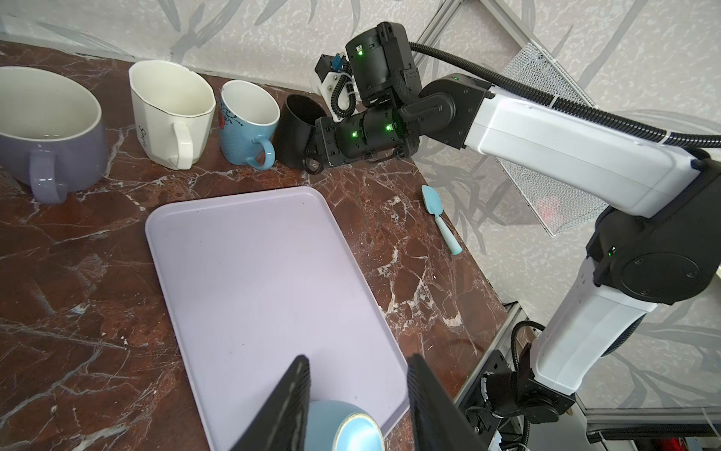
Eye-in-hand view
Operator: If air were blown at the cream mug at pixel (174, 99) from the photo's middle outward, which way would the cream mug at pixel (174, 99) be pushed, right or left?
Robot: left
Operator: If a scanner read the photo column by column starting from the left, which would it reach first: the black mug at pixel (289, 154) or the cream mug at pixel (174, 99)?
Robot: the cream mug
